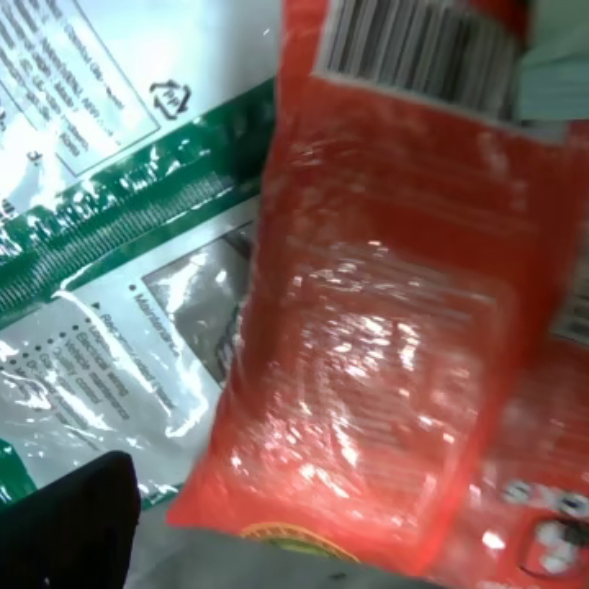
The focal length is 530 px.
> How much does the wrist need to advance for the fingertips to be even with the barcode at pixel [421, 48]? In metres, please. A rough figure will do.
Close to 0.03 metres.
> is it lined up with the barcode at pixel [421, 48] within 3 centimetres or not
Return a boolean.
False
